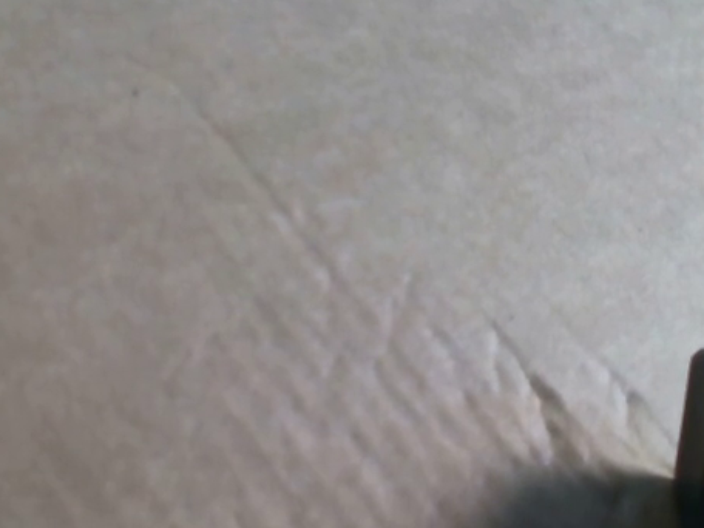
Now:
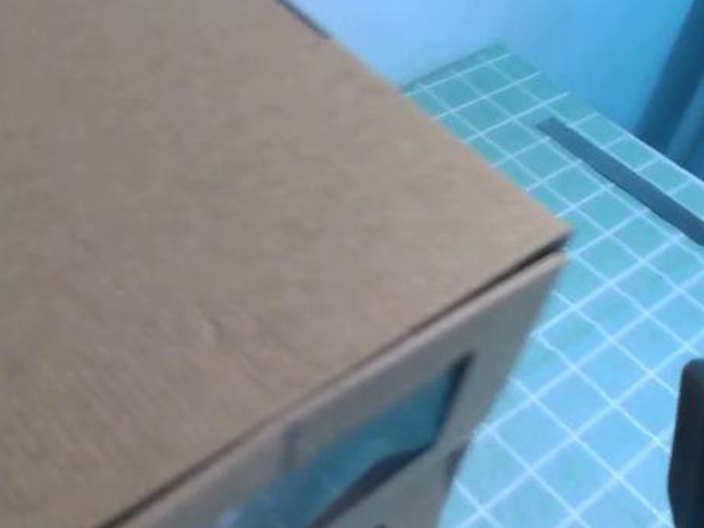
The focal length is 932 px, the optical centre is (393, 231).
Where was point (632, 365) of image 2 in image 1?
out of view
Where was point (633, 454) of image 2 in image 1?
out of view
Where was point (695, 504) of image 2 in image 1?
on the gripper
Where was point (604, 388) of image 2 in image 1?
out of view
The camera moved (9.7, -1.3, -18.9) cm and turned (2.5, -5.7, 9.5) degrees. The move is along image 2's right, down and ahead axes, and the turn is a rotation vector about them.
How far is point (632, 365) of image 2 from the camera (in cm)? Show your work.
Match in image 1: out of view, so can't triangulate
Depth by eye ≈ 68.1 cm
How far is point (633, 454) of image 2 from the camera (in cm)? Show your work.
Match in image 1: out of view, so can't triangulate
Depth by eye ≈ 62.9 cm
